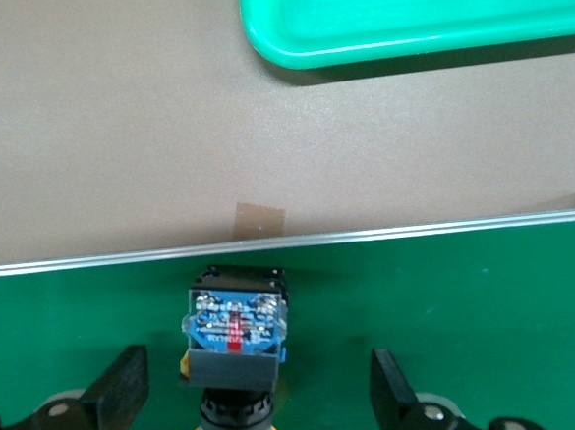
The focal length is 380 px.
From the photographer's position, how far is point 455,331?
15.8cm

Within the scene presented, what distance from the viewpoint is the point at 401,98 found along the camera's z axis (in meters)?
0.217

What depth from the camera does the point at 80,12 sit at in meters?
0.220

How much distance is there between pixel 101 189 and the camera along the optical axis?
23.0 cm

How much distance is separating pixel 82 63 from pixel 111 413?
7.71 inches

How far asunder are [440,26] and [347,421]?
0.202 meters

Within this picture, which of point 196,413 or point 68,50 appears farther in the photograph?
point 68,50

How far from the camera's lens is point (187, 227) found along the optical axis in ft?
0.756

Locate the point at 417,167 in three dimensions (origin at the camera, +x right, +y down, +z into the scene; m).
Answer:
(0.075, -0.028, 0.221)

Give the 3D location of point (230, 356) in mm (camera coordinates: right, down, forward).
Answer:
(-20, 49, 130)

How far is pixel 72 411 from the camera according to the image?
104 mm

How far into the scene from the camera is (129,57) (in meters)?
0.221

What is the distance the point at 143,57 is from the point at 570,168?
256 millimetres

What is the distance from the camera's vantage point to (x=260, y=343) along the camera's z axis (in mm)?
130

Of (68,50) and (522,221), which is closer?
(522,221)

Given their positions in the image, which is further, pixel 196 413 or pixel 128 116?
pixel 128 116

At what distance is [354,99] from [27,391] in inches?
8.62

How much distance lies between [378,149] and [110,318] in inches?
6.47

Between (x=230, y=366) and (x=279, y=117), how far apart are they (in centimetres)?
14.3

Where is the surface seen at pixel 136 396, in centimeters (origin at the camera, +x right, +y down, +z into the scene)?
(-5.6, 6.7, 13.8)

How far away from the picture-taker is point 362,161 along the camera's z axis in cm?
22.2
